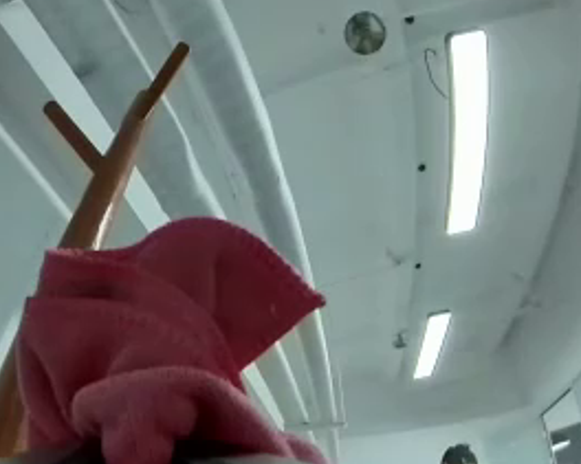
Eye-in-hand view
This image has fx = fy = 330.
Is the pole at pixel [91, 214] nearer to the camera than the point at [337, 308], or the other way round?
the pole at pixel [91, 214]
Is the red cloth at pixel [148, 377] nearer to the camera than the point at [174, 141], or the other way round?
the red cloth at pixel [148, 377]
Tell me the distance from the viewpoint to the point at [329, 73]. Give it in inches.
75.4 in
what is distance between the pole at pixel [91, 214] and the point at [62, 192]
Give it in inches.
27.2 in
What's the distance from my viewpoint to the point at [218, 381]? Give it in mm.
93 mm
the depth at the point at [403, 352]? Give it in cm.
401.4 cm
